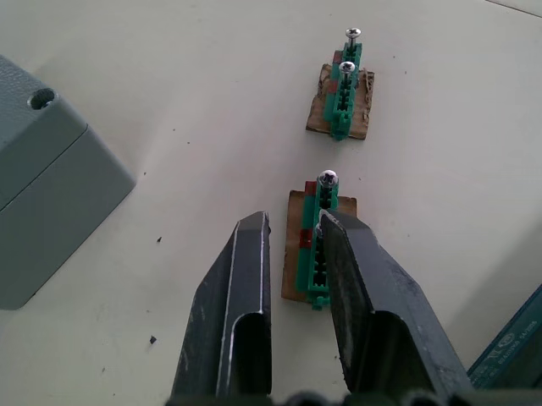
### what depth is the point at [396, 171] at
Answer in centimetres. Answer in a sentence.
Its depth is about 13.7 centimetres.

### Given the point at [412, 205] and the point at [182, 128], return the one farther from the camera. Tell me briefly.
The point at [182, 128], I'd say.

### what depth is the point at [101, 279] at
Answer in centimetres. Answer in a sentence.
I'd say 13.3 centimetres.

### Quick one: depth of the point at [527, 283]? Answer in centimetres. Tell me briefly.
Looks like 11.3 centimetres.

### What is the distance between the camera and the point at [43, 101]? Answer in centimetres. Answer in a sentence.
That's 10.4 centimetres.

